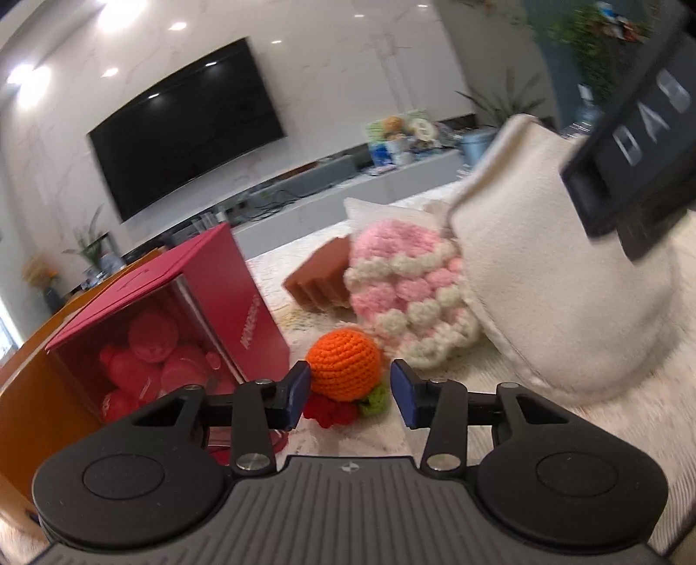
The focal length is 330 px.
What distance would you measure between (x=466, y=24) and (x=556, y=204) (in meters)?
2.201

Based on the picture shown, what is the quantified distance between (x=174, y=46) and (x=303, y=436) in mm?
2180

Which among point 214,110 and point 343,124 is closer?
point 214,110

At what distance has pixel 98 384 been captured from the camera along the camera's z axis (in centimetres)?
13.7

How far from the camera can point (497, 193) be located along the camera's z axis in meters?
0.171

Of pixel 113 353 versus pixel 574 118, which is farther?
pixel 574 118

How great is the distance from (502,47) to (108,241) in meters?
2.931

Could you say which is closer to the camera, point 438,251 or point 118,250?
point 438,251

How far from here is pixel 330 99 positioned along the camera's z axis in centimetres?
161.0

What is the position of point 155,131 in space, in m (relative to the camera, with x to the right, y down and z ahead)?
(-1.100, -0.902, 1.450)

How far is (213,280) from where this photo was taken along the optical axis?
162 mm

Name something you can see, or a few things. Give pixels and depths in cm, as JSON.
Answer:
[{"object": "white fleece pouch", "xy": [544, 283], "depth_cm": 14.6}, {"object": "orange crochet ball", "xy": [344, 363], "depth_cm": 14.3}, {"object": "brown ridged block", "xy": [322, 278], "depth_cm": 24.6}, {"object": "pink-and-white crochet hat", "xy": [405, 287], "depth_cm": 18.4}, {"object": "red box", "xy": [244, 296], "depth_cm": 20.3}]

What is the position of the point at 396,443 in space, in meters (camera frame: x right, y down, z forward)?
(0.024, 0.076, 0.150)

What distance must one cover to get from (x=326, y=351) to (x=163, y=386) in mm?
86

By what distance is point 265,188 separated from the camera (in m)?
1.781

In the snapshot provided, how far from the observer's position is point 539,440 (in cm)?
6.3

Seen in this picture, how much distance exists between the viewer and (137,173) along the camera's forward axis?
1.532 metres

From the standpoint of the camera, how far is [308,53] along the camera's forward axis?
4.852 feet
